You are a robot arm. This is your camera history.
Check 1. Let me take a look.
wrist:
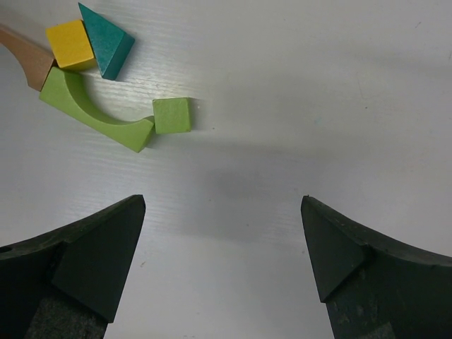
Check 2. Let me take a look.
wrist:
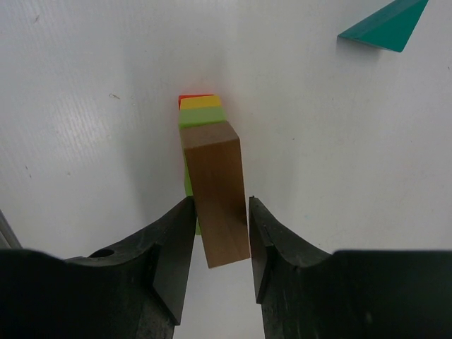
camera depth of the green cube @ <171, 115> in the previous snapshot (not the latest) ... 193 mm
